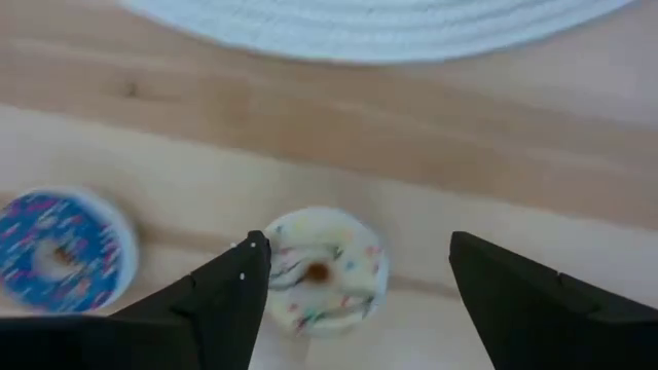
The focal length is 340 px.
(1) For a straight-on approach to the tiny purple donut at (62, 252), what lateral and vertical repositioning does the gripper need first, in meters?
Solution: left: 0.103 metres, then down: 0.005 metres
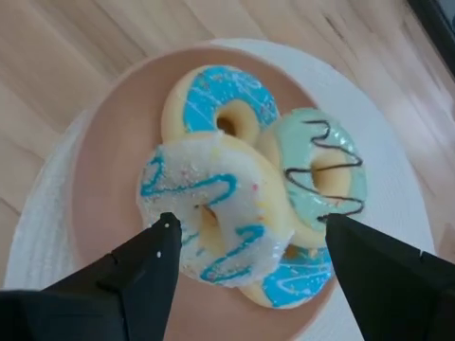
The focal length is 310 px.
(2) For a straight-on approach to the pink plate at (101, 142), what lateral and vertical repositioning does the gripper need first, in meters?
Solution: left: 0.076 metres, then up: 0.014 metres
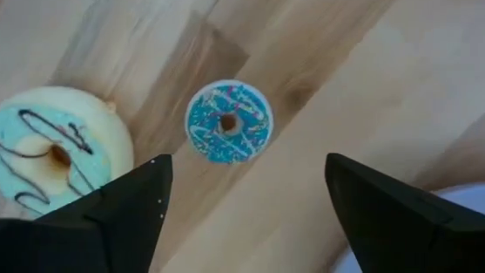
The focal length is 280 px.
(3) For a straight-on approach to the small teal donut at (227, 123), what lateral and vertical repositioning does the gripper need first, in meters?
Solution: left: 0.009 metres, then up: 0.001 metres
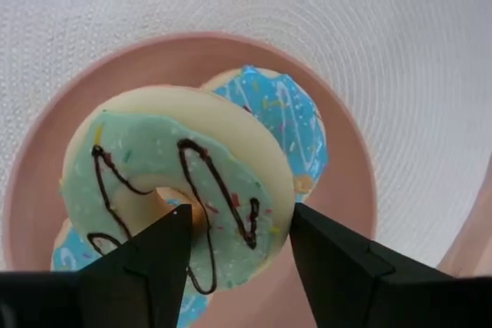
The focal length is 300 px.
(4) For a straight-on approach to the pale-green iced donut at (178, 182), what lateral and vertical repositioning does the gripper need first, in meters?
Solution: left: 0.021 metres, then up: 0.021 metres
